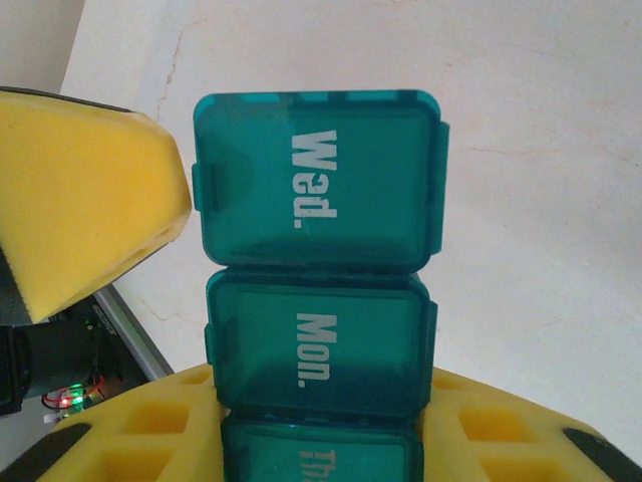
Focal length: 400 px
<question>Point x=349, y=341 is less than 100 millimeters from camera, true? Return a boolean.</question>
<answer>true</answer>
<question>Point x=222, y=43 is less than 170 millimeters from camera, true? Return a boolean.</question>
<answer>false</answer>
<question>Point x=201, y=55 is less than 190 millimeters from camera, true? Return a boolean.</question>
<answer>false</answer>
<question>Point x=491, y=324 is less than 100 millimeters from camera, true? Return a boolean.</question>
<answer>false</answer>
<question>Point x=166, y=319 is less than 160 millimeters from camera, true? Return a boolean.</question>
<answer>false</answer>
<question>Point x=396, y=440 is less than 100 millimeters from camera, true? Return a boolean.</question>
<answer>true</answer>
